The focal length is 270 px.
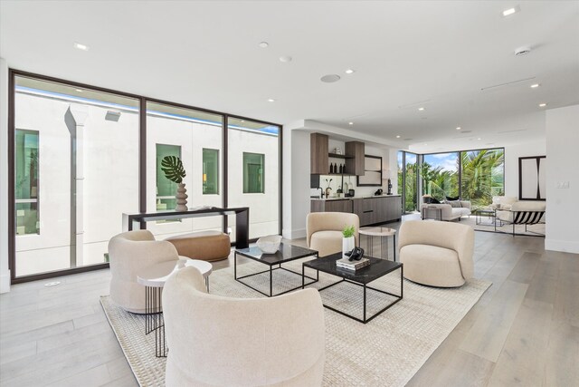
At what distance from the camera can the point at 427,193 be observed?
11906 millimetres

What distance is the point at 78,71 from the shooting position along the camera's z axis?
11.4 feet

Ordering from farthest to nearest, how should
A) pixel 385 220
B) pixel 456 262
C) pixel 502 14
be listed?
1. pixel 385 220
2. pixel 456 262
3. pixel 502 14

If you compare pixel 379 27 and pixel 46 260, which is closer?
pixel 379 27

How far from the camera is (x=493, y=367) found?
6.06 ft

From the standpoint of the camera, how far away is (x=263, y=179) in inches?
251

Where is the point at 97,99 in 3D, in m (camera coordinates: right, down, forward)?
(-2.99, -1.46, 4.21)

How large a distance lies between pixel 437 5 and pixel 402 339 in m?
2.71

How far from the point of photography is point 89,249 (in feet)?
13.6

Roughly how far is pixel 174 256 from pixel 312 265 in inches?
56.8

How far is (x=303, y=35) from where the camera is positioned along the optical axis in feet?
8.63

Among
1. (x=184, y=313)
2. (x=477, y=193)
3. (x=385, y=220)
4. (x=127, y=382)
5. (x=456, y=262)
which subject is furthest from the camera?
(x=477, y=193)

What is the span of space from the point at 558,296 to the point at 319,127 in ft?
16.2

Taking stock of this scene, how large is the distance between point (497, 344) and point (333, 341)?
4.14ft

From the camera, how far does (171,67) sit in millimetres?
3354

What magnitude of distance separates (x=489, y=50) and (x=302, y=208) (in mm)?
4654

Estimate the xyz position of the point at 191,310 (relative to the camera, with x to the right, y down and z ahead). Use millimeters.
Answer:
(-395, 469, 1089)

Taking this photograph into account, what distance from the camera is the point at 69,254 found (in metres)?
3.97

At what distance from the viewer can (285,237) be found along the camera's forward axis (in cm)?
655

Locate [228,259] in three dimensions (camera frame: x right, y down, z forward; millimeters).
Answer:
(-1046, 1131, 4637)

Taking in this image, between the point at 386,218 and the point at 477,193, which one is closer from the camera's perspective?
the point at 386,218

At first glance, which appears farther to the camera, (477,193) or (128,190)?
(477,193)

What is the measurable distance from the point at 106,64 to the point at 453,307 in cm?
477
